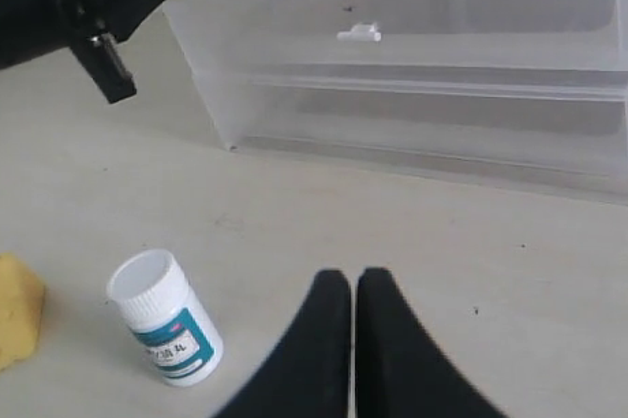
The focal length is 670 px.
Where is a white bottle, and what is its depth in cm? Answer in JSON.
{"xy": [165, 318], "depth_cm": 34.2}
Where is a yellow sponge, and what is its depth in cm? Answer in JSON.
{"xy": [3, 310], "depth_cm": 43.3}
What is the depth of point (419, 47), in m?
0.41
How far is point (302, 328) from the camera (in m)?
0.09
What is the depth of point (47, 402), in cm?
39.1
